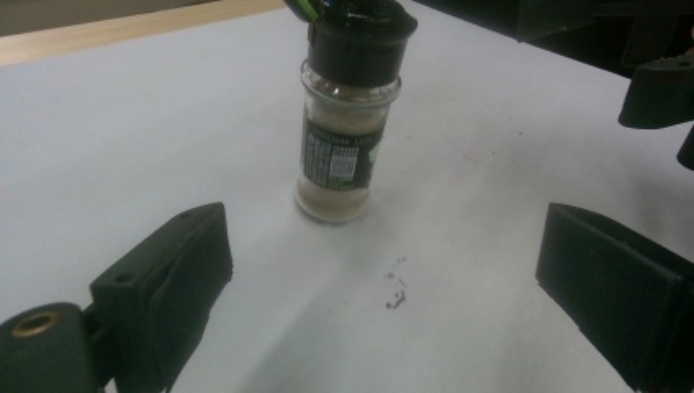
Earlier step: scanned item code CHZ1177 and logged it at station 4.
- depth from camera for the point at [164, 318]
(Unit: mm)
- 64 millimeters
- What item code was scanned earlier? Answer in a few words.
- Item code CHZ1177
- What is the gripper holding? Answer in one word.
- Nothing
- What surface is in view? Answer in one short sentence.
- It is a white tabletop with a few dark marks on it.
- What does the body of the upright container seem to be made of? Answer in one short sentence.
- It seems to be made of clear glass.
